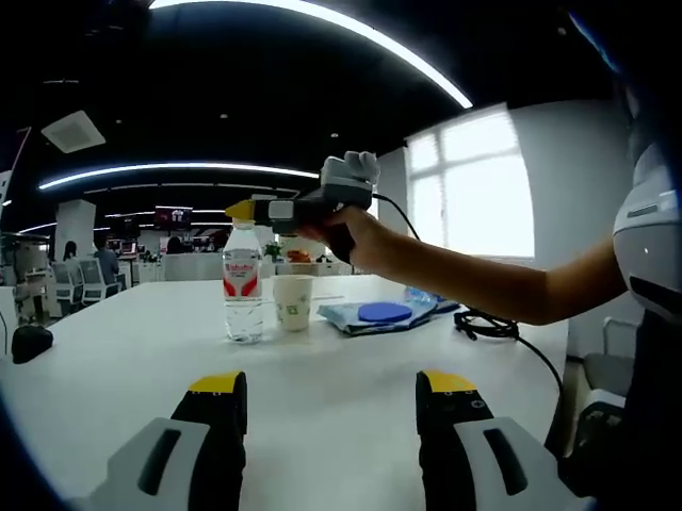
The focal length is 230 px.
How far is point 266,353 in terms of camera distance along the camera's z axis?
0.260 m

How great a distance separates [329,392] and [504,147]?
2.884 metres

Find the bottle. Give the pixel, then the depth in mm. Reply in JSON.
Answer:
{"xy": [243, 284], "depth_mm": 280}

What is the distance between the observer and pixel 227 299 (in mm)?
282

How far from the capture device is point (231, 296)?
0.279 m

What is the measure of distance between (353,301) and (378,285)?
1.149ft

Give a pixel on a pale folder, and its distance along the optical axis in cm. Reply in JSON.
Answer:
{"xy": [341, 315], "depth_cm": 38.6}

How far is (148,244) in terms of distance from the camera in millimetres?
3441

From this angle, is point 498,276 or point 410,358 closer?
point 498,276

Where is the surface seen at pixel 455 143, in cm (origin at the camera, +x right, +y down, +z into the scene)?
(156.5, -167.2, 236.1)

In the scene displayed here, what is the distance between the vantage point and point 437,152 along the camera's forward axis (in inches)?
104.20

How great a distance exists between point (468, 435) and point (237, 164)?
4736mm

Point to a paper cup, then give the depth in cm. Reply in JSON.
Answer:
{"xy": [293, 301], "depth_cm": 34.6}

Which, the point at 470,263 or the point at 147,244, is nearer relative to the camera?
the point at 470,263

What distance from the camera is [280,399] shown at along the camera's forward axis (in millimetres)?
168

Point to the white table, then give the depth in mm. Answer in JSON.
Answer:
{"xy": [319, 394], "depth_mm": 180}

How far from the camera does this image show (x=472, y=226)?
229.0cm

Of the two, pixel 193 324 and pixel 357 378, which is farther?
pixel 193 324

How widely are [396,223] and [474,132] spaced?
1836 mm

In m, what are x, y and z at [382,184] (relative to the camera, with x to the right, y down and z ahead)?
(0.767, -1.459, 3.673)

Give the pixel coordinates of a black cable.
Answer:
(501,330)

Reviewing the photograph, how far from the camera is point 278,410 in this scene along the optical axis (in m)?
0.152
